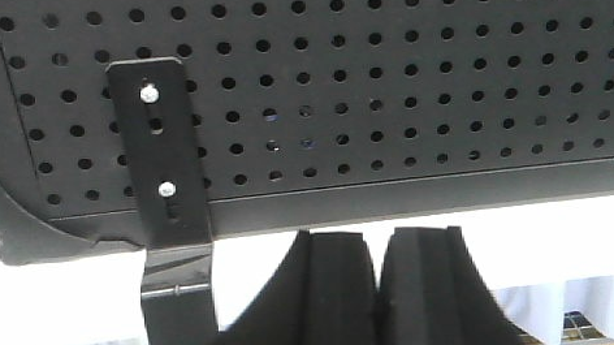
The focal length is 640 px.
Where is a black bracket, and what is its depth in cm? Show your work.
Pixel: (161, 151)
Endpoints: (127, 160), (198, 145)
Size in pixels = sqrt((198 - 127)^2 + (160 - 145)^2) = 73 px
Physical size ≈ 3.1 cm
Distance = focal length * physical size / size in pixels = 640 * 3.1 / 73 = 27.2 cm
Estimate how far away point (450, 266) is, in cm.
9.9
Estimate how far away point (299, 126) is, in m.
0.289
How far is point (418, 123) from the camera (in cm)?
29.8
